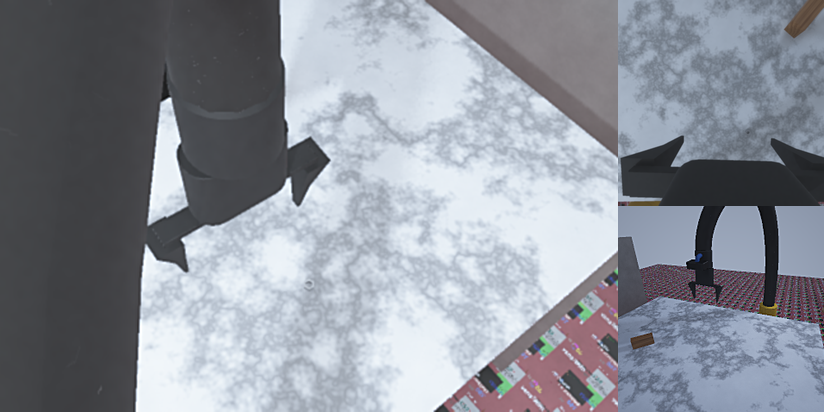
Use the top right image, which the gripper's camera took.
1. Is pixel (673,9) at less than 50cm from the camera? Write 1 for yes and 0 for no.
1
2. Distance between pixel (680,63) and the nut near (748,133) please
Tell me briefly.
The actual distance between pixel (680,63) and the nut near (748,133) is close to 20.7cm.
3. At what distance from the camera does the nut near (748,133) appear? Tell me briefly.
The depth of the nut near (748,133) is 26.2cm.
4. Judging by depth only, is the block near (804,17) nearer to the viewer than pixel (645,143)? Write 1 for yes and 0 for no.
1
